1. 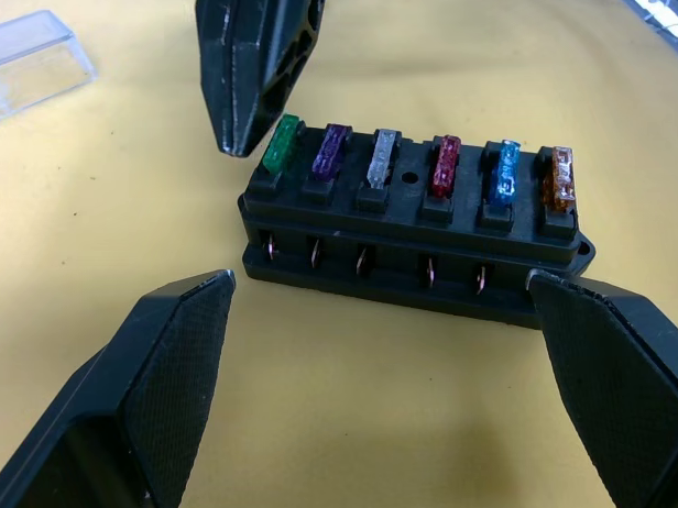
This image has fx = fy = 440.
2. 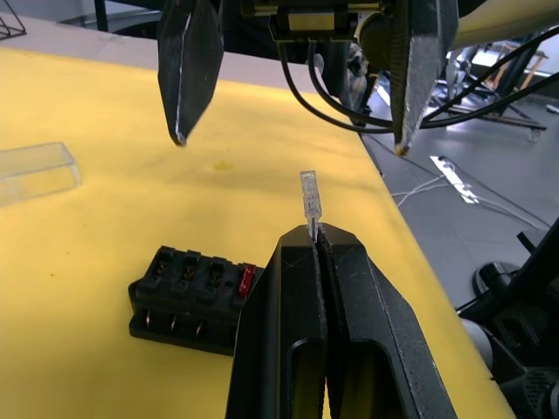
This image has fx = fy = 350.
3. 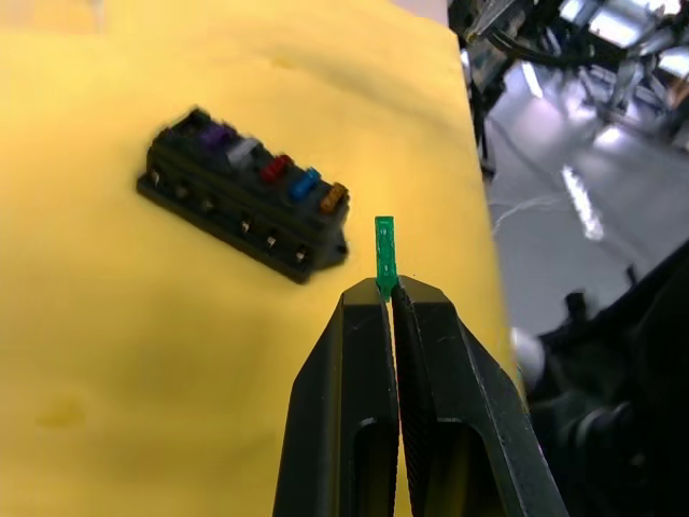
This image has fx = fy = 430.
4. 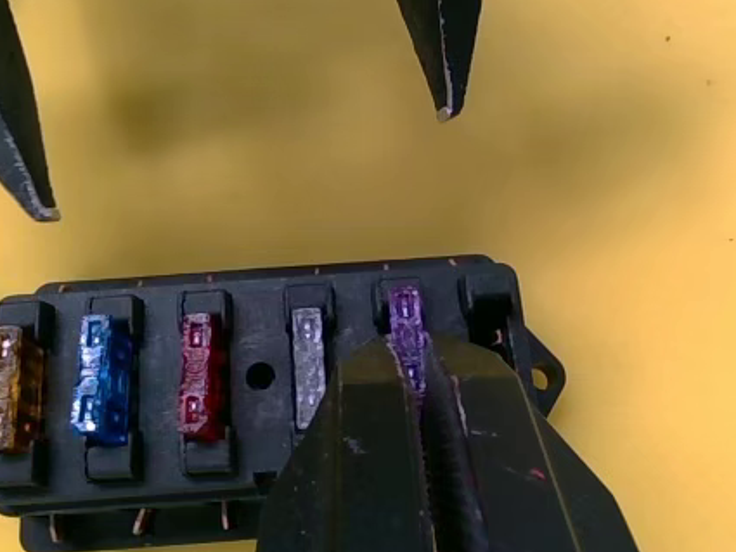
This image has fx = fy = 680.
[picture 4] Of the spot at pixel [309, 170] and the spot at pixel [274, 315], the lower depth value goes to the spot at pixel [274, 315].
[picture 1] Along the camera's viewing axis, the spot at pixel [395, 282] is 12 centimeters out.
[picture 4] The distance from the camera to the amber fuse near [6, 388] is 10 centimeters.
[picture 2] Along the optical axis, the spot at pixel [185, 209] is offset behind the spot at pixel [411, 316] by 20 centimeters.
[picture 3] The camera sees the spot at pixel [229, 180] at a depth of 18 centimeters.
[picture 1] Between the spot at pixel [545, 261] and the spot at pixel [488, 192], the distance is 2 centimeters.
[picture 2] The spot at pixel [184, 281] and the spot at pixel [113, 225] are 9 centimeters apart.
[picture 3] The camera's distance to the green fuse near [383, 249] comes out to 10 centimeters.
